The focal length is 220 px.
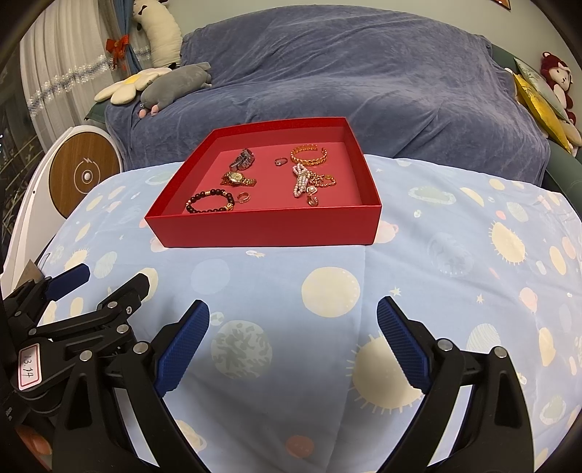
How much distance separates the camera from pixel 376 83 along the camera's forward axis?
69.3 centimetres

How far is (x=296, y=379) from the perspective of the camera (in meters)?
0.138

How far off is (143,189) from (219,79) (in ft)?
3.569

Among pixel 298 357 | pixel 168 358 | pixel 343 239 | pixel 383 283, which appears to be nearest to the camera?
pixel 168 358

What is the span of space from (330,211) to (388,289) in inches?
3.31

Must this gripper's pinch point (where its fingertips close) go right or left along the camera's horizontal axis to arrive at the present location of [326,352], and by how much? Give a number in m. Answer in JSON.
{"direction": "right", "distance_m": 0.025}

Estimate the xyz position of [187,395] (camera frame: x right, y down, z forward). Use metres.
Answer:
(-0.081, 0.125, 0.129)

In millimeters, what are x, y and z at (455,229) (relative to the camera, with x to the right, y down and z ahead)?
(186, -7, 204)

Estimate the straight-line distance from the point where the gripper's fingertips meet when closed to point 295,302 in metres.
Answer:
0.055

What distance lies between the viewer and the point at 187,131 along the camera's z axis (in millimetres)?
796

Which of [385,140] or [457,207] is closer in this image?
[457,207]

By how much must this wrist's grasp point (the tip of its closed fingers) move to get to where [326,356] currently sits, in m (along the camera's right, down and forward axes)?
(0.025, 0.053, 0.018)

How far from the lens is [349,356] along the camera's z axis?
0.145 m

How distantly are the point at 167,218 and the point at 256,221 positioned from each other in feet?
0.306

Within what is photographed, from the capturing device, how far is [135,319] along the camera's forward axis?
0.176 meters

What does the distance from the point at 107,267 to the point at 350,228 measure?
0.309 m

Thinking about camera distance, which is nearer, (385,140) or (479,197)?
(479,197)

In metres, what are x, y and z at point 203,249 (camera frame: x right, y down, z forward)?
(-0.096, 0.015, 0.231)

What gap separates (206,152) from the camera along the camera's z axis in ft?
1.117

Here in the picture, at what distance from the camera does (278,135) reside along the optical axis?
14.36 inches

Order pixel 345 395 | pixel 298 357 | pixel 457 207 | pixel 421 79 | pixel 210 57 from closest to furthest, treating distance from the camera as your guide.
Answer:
pixel 345 395 < pixel 298 357 < pixel 457 207 < pixel 421 79 < pixel 210 57

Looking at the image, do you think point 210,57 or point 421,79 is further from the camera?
point 210,57

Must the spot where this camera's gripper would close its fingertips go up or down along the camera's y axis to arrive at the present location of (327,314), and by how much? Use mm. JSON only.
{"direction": "down", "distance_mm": 27}

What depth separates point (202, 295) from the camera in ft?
0.633

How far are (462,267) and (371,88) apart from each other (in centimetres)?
75.6

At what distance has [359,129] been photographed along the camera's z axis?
668 mm

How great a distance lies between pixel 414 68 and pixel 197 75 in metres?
1.131
